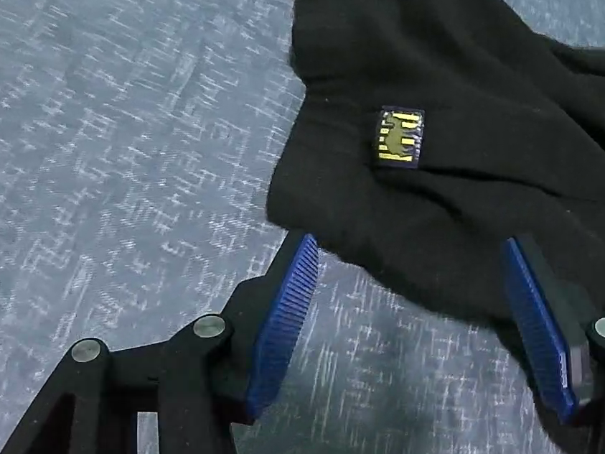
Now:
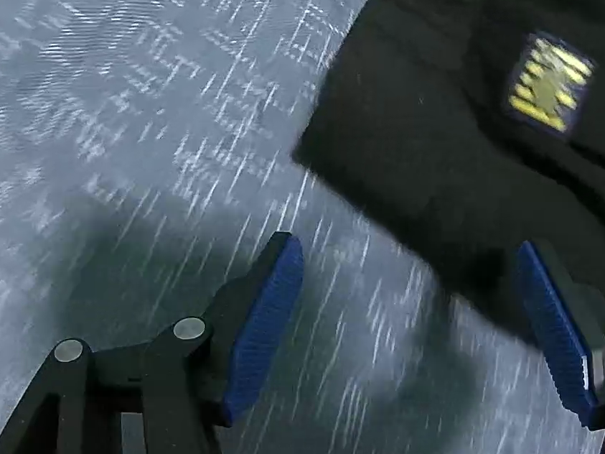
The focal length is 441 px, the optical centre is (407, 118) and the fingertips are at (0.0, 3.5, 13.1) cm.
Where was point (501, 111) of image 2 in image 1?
[376, 165]
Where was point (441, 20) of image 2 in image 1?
[338, 123]
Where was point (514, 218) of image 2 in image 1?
[415, 241]
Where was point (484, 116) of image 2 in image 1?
[374, 172]
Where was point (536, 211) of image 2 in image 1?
[428, 230]
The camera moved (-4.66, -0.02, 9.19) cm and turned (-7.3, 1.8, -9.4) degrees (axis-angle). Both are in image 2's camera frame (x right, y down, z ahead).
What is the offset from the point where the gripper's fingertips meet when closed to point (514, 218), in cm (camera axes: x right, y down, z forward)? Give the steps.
In image 1: (415, 241)
Lens distortion: small
Without the rotation = (415, 241) rotated by (7.3, -1.8, 9.4) degrees = (386, 181)
Parallax in x = 386 − 514 = -128 px
Pixels from centre = 386 − 407 = -21 px
Depth = (focal length × move right − pixels from centre × move ahead) / parallax = (441 × (-4.66) − (-21) × 9.19) / (-128) = (-2055.06 − (-192.99)) / (-128) = -1862.07 / (-128) = 14.5 cm
Right of the camera ≈ 3.7 cm
Down from the camera ≈ 3.4 cm
From the fingertips = (right, down, depth) − fingertips = (3.7, 3.4, 14.5) − (0.0, 3.5, 13.1) = (3.7, -0.1, 1.4) cm
Would the fingertips close on that exact spot? maybe
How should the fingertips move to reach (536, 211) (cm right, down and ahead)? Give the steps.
In image 1: (428, 230)
Lens distortion: small
Without the rotation = (428, 230) rotated by (7.3, -1.8, 9.4) degrees = (400, 173)
Parallax in x = 400 − 536 = -136 px
Pixels from centre = 400 − 407 = -7 px
Depth = (focal length × move right − pixels from centre × move ahead) / parallax = (441 × (-4.66) − (-7) × 9.19) / (-136) = (-2055.06 − (-64.33)) / (-136) = -1990.73 / (-136) = 14.6 cm
Right of the camera ≈ 4.5 cm
Down from the camera ≈ 3.2 cm
From the fingertips = (right, down, depth) − fingertips = (4.5, 3.2, 14.6) − (0.0, 3.5, 13.1) = (4.5, -0.3, 1.5) cm
Would the fingertips close on that exact spot? no
